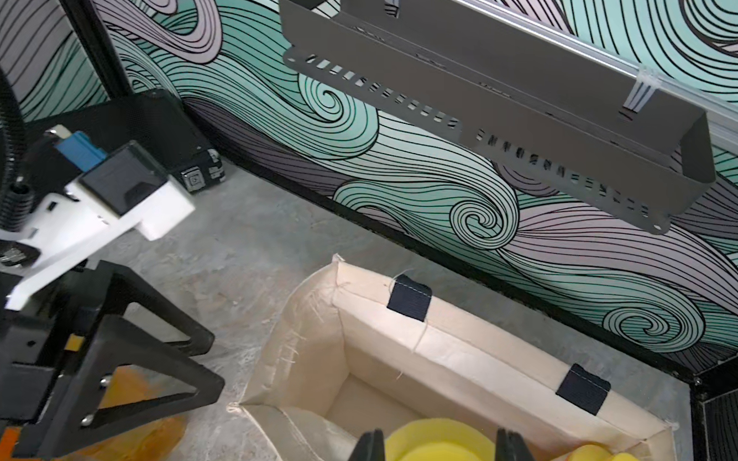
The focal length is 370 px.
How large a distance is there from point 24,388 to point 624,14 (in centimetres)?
50.9

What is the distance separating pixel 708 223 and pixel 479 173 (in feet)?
1.01

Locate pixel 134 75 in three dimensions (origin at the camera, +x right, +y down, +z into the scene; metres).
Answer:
(-0.434, -0.274, 0.812)

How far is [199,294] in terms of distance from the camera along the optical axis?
1.970ft

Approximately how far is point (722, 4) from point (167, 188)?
1.518 ft

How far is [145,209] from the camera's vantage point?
23.3cm

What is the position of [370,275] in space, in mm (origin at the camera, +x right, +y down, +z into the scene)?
(5, 41, 365)

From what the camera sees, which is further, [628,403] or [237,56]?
[237,56]

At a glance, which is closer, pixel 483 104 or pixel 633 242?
pixel 483 104

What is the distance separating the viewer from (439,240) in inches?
26.90

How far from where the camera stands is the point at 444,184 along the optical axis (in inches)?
23.57

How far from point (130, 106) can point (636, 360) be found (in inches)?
38.28

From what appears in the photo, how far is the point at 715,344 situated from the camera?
0.51 m

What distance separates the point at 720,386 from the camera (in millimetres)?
519

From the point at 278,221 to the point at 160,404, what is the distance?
17.99 inches

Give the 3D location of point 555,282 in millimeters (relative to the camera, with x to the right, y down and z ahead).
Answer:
(327, 85, 603)

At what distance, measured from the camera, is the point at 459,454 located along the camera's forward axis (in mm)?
77

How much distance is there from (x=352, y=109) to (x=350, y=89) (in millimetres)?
246

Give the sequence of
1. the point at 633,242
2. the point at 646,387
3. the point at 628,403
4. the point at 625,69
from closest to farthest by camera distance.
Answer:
the point at 628,403 → the point at 625,69 → the point at 633,242 → the point at 646,387

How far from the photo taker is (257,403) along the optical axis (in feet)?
1.02

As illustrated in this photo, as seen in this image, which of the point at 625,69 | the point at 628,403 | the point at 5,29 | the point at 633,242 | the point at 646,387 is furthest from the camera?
the point at 5,29

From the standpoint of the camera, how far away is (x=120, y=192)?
228mm

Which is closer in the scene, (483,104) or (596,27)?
(483,104)
